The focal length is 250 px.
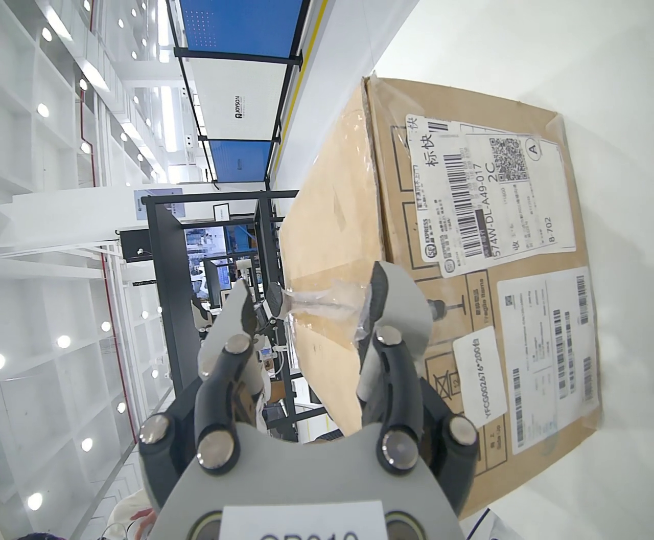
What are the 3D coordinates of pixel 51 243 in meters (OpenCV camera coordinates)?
(-3.204, -0.288, 2.722)

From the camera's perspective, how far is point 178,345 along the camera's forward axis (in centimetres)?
70.6

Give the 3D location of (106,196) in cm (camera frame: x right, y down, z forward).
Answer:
(-259.7, -84.9, 285.1)

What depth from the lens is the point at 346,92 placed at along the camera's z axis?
1309 millimetres

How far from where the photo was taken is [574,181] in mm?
164

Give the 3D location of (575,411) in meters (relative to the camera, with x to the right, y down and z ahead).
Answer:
(0.165, 0.094, 0.147)

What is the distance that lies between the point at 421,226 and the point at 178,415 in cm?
12.2

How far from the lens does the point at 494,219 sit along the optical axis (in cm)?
13.6

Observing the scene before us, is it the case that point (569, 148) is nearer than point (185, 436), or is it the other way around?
point (185, 436)

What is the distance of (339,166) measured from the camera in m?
0.158

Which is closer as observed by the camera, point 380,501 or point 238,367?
point 380,501

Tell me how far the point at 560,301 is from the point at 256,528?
0.644 feet

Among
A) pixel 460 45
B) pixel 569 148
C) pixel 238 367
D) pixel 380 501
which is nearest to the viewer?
pixel 380 501

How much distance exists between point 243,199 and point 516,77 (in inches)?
27.43

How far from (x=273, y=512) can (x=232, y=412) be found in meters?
0.026

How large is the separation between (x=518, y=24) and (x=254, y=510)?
12.81 inches

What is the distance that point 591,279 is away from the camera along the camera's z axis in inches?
6.38

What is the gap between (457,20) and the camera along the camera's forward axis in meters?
0.225

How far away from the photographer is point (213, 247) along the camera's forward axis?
9.072 ft

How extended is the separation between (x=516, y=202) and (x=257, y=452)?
0.177 m

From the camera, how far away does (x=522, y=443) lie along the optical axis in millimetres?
133

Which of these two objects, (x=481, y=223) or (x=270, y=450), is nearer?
(x=270, y=450)

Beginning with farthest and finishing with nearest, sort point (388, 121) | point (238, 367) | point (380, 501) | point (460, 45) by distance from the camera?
point (460, 45) > point (388, 121) > point (238, 367) > point (380, 501)
